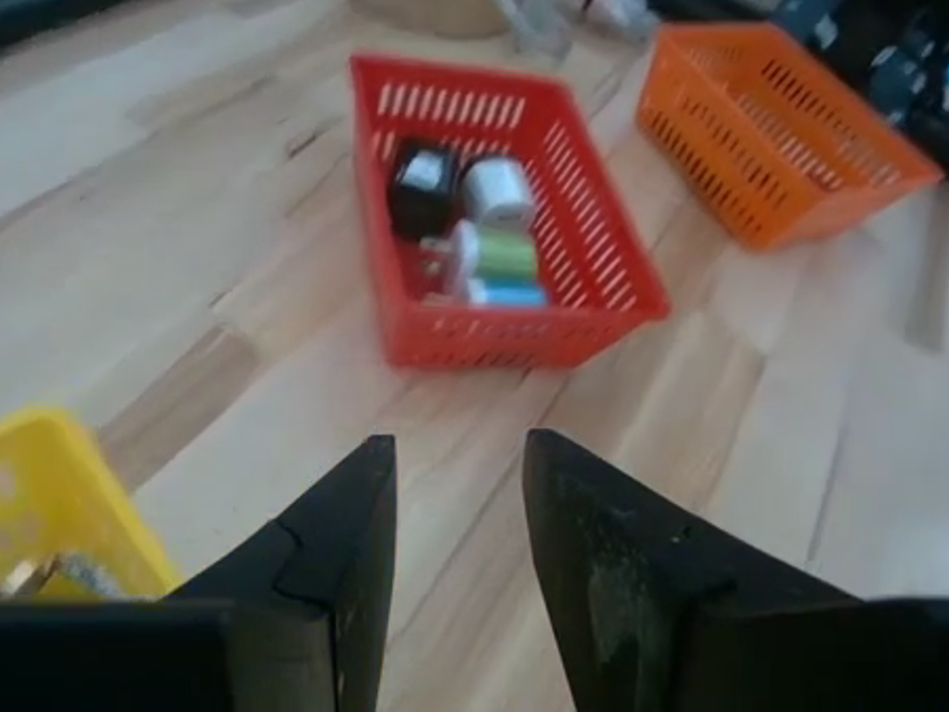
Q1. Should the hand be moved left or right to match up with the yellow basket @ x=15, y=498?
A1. That's left.

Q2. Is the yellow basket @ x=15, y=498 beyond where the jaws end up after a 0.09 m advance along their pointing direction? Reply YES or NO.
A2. NO

